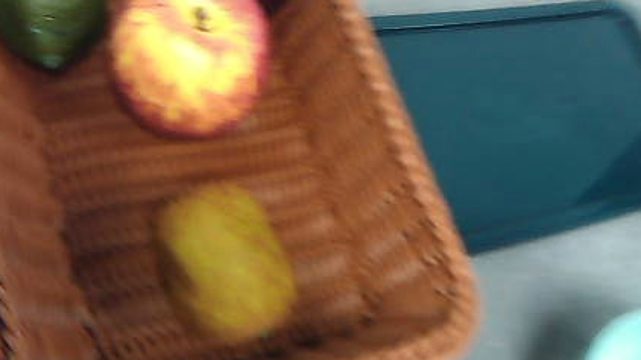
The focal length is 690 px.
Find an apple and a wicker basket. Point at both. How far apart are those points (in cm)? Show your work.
Apple: pixel (189, 37), depth ≈ 29.5 cm
Wicker basket: pixel (53, 181), depth ≈ 32.0 cm
Gap across the image ≈ 9.1 cm
Depth gap = 32.0 − 29.5 = 2.5 cm
Straight-line distance = √(gap across the image² + depth gap²) = √(9.1² + 2.5²) = 9.4 cm
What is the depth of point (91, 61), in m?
0.345
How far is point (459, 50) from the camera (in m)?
0.451
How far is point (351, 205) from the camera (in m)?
0.359
